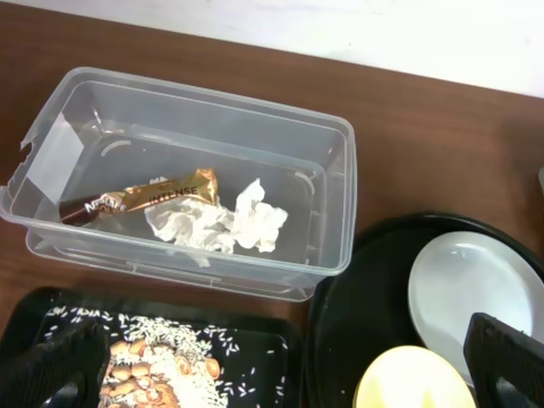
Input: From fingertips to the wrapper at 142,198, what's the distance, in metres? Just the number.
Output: 0.352
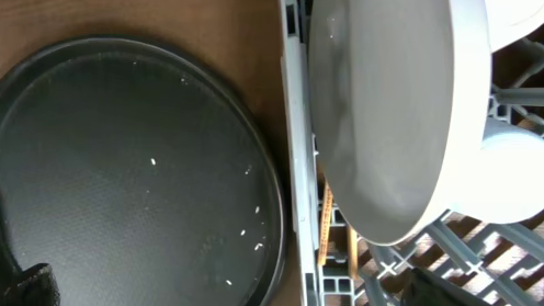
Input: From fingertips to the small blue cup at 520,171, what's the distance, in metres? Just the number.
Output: 0.201
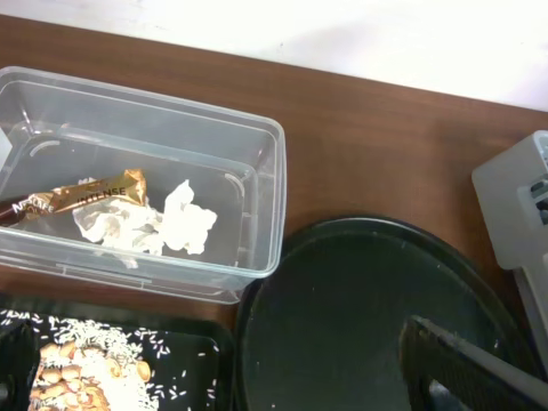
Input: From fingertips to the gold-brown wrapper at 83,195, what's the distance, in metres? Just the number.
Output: 0.349
